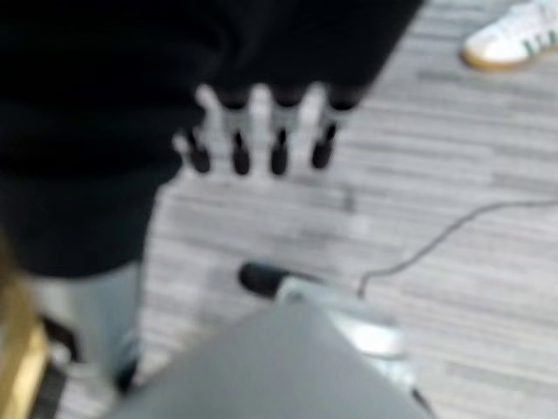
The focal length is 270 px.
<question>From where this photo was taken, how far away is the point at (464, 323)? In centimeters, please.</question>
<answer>49.6 centimeters</answer>
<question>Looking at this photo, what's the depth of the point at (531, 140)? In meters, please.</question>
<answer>0.590 meters</answer>
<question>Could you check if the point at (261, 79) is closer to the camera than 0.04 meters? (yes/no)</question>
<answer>no</answer>
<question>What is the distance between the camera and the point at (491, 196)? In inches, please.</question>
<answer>22.2 inches</answer>
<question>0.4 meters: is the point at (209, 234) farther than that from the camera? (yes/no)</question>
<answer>yes</answer>
